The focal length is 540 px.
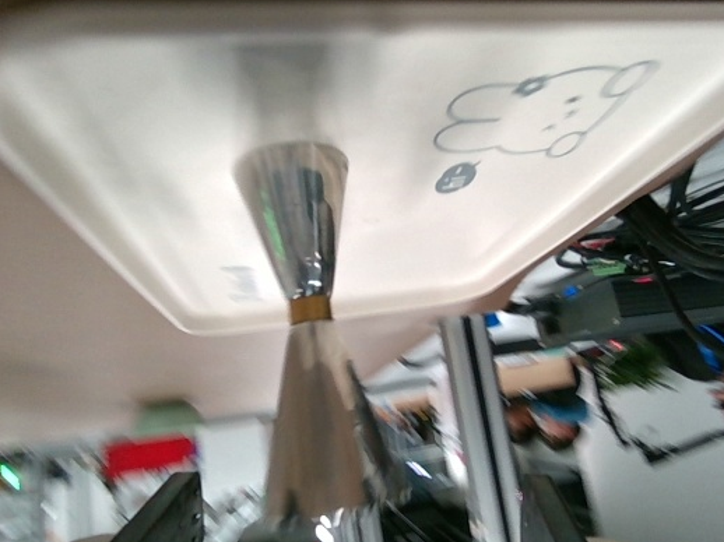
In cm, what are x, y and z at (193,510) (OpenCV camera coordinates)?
(-4.5, 6.4, 14.4)

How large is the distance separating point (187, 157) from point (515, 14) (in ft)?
0.35

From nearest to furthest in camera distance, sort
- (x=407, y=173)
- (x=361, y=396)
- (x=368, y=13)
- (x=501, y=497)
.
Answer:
(x=368, y=13)
(x=361, y=396)
(x=407, y=173)
(x=501, y=497)

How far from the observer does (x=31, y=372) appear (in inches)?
19.86

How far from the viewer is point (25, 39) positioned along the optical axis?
0.12 metres

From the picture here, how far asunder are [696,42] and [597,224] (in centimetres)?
13.8

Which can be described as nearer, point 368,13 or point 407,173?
point 368,13

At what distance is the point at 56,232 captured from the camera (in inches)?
8.63

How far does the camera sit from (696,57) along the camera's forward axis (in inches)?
6.31

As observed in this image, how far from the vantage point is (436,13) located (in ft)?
0.40

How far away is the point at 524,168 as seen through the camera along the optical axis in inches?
8.79

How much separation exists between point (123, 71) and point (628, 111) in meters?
0.16

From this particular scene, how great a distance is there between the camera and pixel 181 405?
3.329 feet

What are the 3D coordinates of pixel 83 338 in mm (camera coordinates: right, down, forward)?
(-204, 50, 407)

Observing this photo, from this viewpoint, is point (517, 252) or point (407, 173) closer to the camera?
point (407, 173)

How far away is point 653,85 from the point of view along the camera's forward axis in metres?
0.17

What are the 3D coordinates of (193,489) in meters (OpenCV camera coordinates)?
(-0.045, 0.058, 0.143)

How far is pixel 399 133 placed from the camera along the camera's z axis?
0.18 metres

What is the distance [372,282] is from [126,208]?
7.54 inches

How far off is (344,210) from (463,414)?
1.104 ft

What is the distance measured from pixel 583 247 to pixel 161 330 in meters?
0.32

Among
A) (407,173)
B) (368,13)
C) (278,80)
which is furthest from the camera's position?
(407,173)

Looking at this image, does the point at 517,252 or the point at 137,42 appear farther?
the point at 517,252
